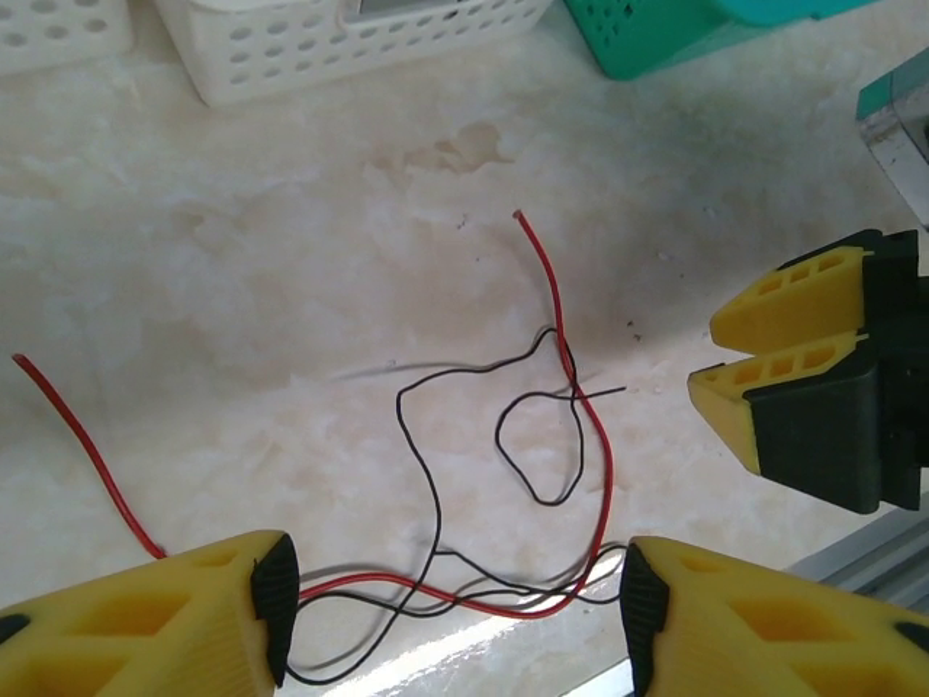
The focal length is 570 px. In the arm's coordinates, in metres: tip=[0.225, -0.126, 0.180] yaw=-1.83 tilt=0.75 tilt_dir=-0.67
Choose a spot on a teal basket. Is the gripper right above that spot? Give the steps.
Teal basket: pixel (636, 37)
Where the gripper would land: (321, 511)
Gap right in the picture ≈ 0.144 m
Gap up in the picture ≈ 0.247 m
Picture right, in the arm's axes = (cos(yaw), sin(yaw)) = (cos(-1.83), sin(-1.83)) = (-0.256, -0.967)
Picture up, in the arm's axes = (-sin(yaw), cos(yaw)) = (0.967, -0.256)
Move = gap right × picture right + gap up × picture up = 0.144 × (-0.256, -0.967) + 0.247 × (0.967, -0.256) = (0.202, -0.202) m
New position = tip + move = (0.225, -0.126) + (0.202, -0.202) = (0.427, -0.328) m
Length of the move = √(0.202² + (-0.202)²) = 0.286 m
Lined up (within 0.02 m)? 0.286 ≥ 0.02, so no
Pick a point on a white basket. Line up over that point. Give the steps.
White basket: pixel (247, 50)
Where the gripper would land: (321, 511)
Gap right in the picture ≈ -0.048 m
Gap up in the picture ≈ 0.180 m
Picture right, in the arm's axes = (cos(yaw), sin(yaw)) = (cos(-1.83), sin(-1.83)) = (-0.256, -0.967)
Picture up, in the arm's axes = (-sin(yaw), cos(yaw)) = (0.967, -0.256)
Move = gap right × picture right + gap up × picture up = -0.048 × (-0.256, -0.967) + 0.180 × (0.967, -0.256) = (0.186, 0.000) m
New position = tip + move = (0.225, -0.126) + (0.186, 0.000) = (0.411, -0.126) m
Length of the move = √(0.186² + 0.000²) = 0.186 m
Lined up before moving (within 0.02 m)? 0.186 ≥ 0.02, so no
